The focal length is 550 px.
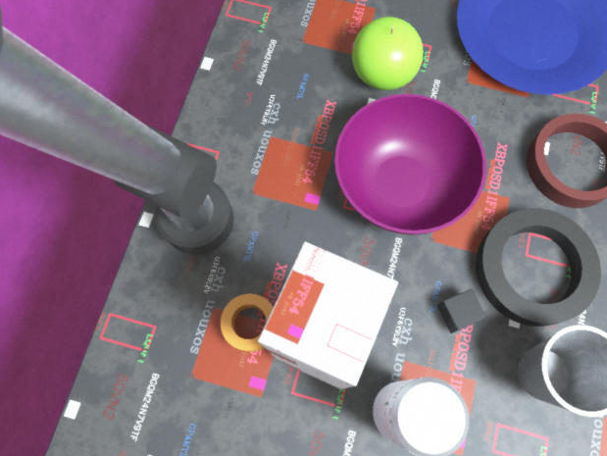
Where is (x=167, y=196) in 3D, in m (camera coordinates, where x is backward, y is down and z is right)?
(-0.407, -0.023, -0.100)

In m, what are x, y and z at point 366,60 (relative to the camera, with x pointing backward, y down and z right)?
(-0.543, -0.167, 0.063)

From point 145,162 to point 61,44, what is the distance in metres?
0.66

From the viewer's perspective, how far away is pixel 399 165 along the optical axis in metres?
0.56

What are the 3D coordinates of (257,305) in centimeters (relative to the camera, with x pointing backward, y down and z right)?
(-50.7, 7.1, -4.2)

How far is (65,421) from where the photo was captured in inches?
19.68

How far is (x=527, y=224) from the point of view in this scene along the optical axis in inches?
20.47

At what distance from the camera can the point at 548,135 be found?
1.793ft

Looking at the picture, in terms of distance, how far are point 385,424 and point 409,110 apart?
0.30 m

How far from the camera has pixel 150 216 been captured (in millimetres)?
555

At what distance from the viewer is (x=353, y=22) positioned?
0.62 metres

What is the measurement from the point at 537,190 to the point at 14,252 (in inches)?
31.50

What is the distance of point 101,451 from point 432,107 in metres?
0.44

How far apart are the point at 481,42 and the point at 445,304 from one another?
0.30m

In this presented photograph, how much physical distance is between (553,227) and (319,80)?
0.936ft

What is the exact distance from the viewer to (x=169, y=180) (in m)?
0.39

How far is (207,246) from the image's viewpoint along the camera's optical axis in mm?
521

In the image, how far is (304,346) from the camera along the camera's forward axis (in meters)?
0.32
